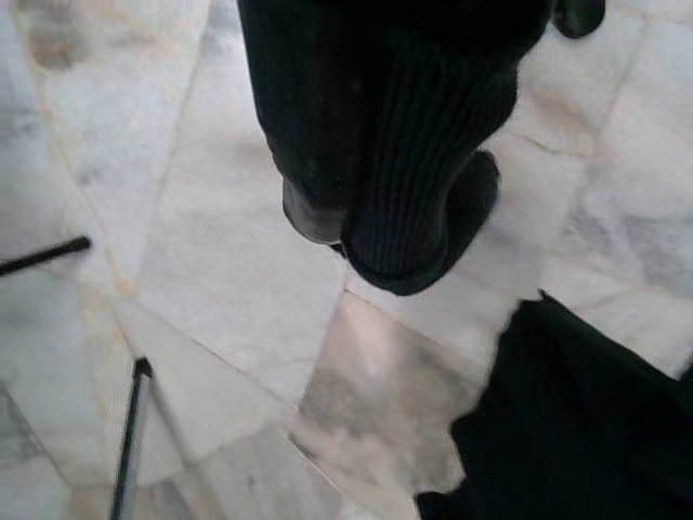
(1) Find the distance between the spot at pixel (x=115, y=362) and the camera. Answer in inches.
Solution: Roughly 27.7 inches from the viewpoint.
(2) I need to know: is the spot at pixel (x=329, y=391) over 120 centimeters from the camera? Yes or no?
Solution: no
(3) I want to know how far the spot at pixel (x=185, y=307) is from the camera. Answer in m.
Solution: It's about 0.674 meters away.
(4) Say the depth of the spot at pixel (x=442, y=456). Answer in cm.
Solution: It's roughly 70.8 centimeters from the lens.
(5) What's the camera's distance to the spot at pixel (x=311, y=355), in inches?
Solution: 26.8 inches or so.
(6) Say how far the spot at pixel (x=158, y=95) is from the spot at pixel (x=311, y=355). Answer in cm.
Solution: I'd say 44.2 centimeters.
